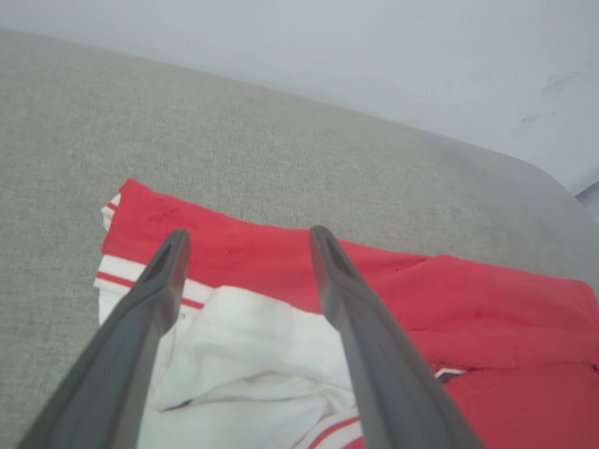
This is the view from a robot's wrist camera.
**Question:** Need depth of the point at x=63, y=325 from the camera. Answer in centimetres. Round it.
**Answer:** 15cm

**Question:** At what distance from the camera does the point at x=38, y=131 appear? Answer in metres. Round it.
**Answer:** 0.21m

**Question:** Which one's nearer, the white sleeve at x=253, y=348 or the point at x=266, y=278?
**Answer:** The white sleeve at x=253, y=348

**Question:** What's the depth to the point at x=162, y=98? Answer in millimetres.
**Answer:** 293mm

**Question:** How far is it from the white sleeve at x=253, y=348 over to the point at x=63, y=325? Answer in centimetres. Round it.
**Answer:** 10cm

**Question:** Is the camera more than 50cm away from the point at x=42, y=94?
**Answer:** Nope

